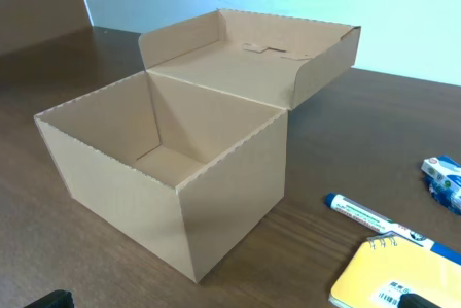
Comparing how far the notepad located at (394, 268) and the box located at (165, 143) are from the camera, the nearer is the notepad.
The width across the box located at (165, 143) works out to 31.1 centimetres.
